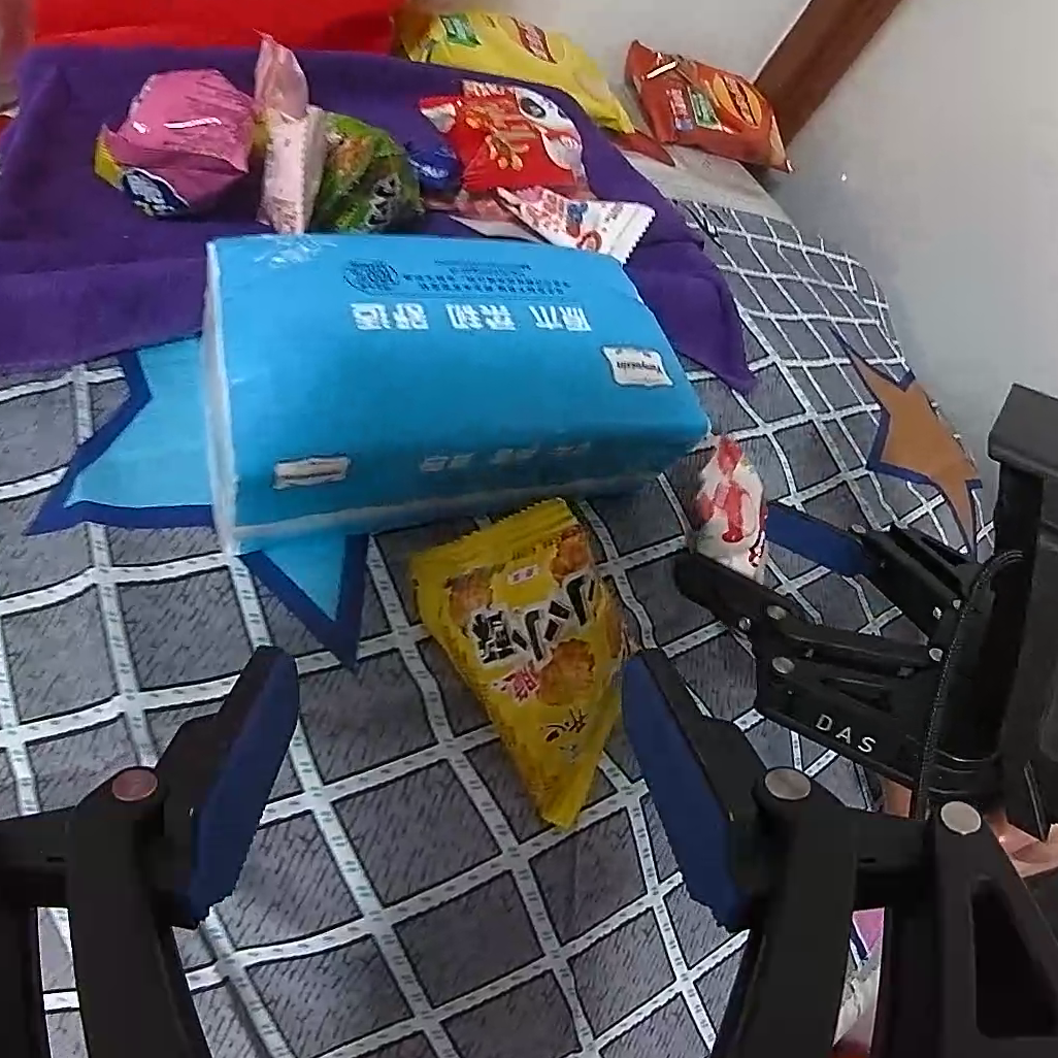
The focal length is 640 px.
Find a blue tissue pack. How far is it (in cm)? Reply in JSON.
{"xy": [382, 383], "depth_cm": 16.2}
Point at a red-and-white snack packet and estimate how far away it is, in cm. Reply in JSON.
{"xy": [731, 508], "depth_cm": 23.0}
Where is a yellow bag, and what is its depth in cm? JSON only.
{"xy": [520, 606], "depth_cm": 16.0}
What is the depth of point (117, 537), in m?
0.173
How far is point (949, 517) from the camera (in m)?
0.323
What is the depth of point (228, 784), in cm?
7.8
